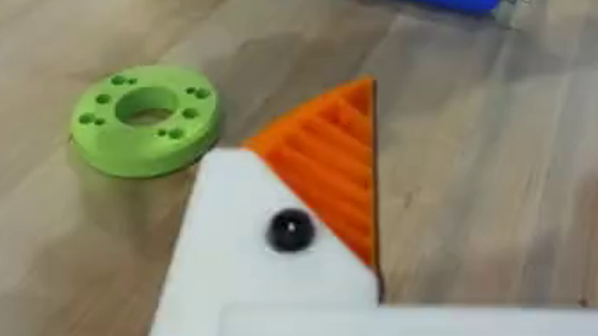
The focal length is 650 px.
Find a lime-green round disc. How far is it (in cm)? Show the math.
Pixel: (148, 114)
Edge pixels: (72, 121), (219, 121)
Apparent size = 219 − 72 = 147 px
Physical size ≈ 8.7 cm
Depth = focal length × physical size / apparent size = 650 × 8.7 / 147 = 38.5 cm
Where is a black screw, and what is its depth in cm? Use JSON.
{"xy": [290, 226], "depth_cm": 13.3}
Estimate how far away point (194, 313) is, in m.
0.116
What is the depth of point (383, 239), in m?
0.353
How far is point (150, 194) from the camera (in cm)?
37.0
